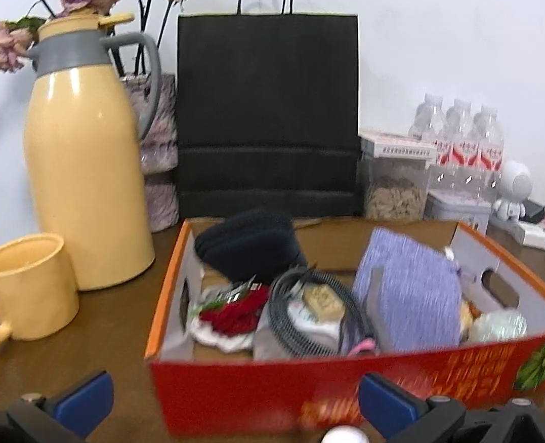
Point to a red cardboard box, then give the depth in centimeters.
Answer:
[338,392], 20.7 centimeters

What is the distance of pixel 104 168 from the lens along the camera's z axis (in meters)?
0.375

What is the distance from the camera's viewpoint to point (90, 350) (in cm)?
29.8

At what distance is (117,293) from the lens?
1.290ft

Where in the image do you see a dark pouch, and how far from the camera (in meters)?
(252, 245), 0.263 meters

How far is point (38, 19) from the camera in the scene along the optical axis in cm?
42.2

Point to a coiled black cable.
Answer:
[281, 320]

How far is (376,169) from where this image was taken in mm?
537

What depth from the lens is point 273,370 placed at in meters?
0.194

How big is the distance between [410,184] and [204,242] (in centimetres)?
39.5

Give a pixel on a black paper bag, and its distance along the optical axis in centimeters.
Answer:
[267,118], 52.6 centimeters

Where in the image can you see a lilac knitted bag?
(409, 300)

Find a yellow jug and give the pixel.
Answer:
[85,159]

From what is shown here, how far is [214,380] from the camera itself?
7.63 inches

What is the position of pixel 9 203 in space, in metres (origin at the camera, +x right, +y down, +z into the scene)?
(-0.530, -0.058, 0.636)

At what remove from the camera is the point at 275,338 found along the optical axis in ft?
0.874

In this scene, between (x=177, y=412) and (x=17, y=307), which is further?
(x=17, y=307)

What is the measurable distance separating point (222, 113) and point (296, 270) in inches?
12.39

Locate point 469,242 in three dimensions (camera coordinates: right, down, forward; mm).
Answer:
(236, 16, 405)

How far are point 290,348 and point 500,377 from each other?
0.535ft

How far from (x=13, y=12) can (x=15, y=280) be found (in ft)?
1.893

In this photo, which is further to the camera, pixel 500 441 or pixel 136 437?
pixel 136 437
